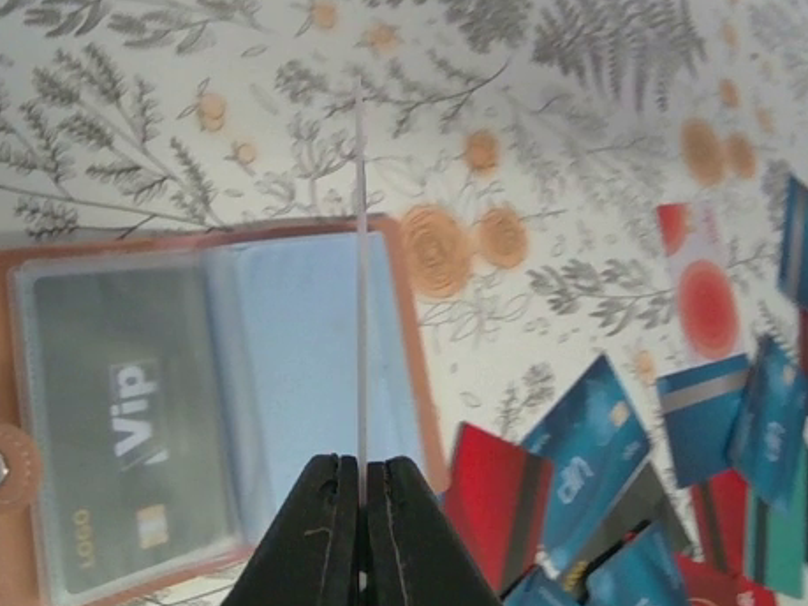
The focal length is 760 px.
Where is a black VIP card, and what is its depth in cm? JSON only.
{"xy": [115, 333], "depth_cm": 22.4}
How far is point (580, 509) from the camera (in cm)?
32.6
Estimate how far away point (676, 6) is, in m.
0.452
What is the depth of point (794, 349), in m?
0.446
